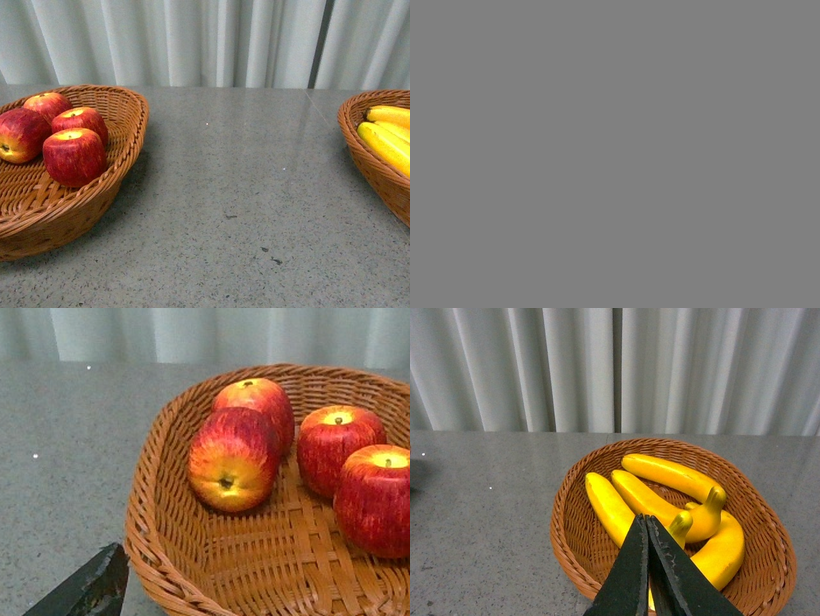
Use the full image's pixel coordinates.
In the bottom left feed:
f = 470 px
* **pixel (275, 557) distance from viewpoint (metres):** 0.303
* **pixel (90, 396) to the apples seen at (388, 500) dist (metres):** 0.420
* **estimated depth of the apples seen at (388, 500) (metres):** 0.261
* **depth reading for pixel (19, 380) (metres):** 0.647
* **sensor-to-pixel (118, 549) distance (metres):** 0.099
